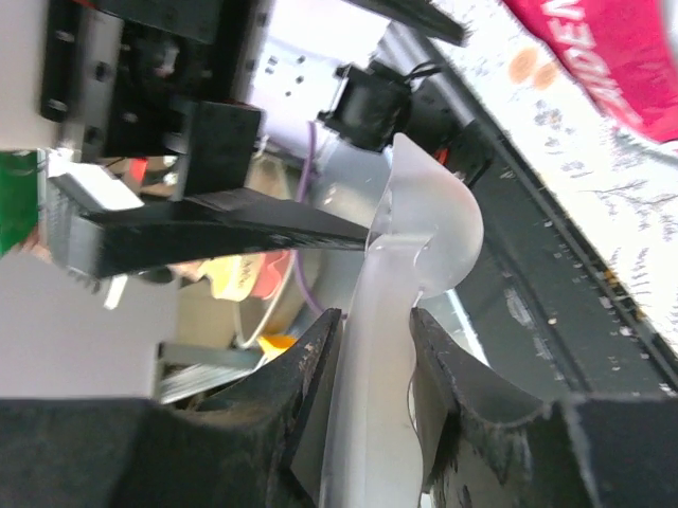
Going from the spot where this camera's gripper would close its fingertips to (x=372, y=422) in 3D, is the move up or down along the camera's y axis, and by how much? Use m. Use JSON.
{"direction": "down", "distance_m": 0.023}

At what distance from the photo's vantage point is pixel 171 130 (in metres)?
0.190

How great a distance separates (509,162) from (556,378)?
0.691ft

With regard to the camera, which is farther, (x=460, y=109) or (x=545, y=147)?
(x=460, y=109)

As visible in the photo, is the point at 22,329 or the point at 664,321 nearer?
the point at 664,321

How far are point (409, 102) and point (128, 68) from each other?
0.362m

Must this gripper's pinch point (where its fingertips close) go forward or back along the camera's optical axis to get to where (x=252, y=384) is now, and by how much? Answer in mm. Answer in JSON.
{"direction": "back", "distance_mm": 63}

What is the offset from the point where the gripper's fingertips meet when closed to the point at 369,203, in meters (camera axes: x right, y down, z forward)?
(0.032, -0.093, 0.517)

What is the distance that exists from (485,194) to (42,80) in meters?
0.392

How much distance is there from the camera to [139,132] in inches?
7.11

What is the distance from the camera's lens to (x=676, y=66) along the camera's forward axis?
0.203 metres

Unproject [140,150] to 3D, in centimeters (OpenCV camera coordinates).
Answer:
(-7.6, -4.0, 18.2)

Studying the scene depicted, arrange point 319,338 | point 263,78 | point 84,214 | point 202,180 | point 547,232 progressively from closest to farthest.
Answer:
point 319,338 < point 84,214 < point 202,180 < point 547,232 < point 263,78

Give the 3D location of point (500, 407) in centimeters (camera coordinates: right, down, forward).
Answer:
(2.5, 2.4, 6.8)

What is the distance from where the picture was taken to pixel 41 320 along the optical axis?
2001 mm

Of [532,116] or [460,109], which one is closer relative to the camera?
[532,116]

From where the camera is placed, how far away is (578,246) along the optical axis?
0.349 metres

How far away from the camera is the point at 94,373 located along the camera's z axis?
1.969 m

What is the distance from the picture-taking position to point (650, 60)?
8.26 inches

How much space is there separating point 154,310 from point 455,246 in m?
2.307

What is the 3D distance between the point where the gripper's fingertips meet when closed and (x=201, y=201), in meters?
0.093

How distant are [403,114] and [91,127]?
381 mm

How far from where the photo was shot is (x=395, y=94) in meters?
0.459

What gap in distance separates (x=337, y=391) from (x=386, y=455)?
0.070 feet

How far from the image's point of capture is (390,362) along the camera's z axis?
0.129 metres

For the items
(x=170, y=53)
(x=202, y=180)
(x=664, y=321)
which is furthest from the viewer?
(x=664, y=321)

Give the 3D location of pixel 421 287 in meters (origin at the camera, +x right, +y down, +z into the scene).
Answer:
(0.028, 0.011, 0.154)
